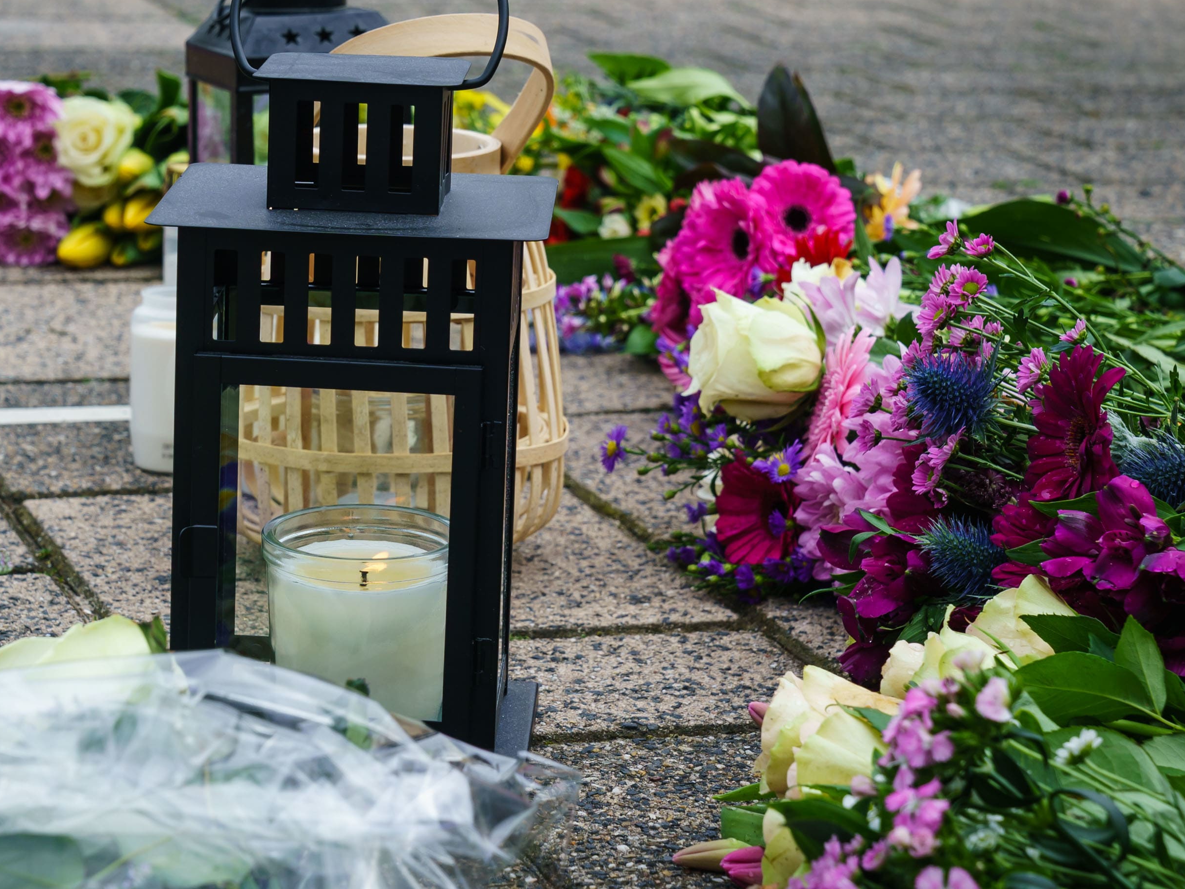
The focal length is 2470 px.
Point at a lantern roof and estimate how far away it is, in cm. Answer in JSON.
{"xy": [455, 218], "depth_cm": 110.9}
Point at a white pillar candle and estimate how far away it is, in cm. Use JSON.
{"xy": [154, 380], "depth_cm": 157.4}
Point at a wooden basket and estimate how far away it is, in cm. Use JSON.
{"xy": [414, 425], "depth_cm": 129.6}
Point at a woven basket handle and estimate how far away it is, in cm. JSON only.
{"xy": [474, 44], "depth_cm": 129.8}
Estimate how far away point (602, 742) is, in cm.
125.9
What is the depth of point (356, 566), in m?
1.12
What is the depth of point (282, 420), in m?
1.35
